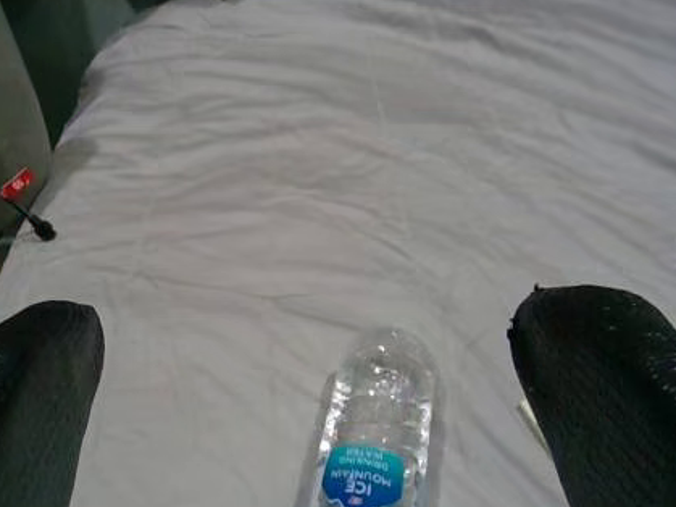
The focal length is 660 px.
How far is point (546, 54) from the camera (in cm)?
71.7
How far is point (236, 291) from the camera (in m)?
0.485
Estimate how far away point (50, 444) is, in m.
0.079
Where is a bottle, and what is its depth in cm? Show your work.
Position in the image: (367, 486)
Edge pixels: (315, 486), (427, 502)
Apparent size = √((427 - 315)² + (502 - 486)²) = 113 px
Physical size ≈ 5.8 cm
Depth = focal length · physical size / apparent size = 660 · 5.8 / 113 = 33.9 cm
